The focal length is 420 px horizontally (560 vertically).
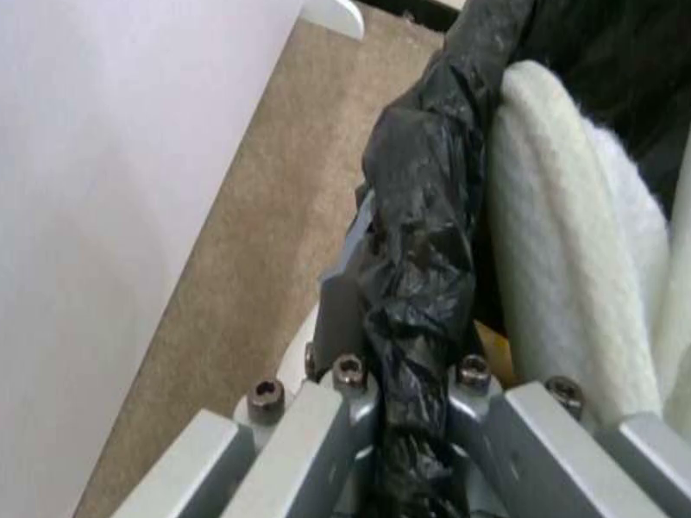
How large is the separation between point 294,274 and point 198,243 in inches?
5.33

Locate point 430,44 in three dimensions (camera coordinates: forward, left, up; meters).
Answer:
(0.919, -0.184, 0.347)

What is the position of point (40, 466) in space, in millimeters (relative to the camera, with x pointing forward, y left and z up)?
(325, 236, -121)

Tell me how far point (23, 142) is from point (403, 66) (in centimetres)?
74.2

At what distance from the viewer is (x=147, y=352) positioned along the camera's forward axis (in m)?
0.502

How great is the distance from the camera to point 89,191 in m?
0.301

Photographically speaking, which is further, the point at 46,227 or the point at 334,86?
the point at 334,86

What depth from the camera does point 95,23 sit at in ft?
0.878

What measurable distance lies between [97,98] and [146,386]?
282 millimetres

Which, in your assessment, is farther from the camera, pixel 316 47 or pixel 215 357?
pixel 316 47

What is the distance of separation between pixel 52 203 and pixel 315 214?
41.2 cm

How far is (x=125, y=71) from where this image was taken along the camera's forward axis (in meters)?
0.312

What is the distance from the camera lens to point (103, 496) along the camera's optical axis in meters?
0.427

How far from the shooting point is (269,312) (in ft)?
1.841

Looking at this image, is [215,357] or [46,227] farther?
[215,357]

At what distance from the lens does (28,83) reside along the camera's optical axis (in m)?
0.227

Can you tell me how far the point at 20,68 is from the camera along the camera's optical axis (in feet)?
0.719
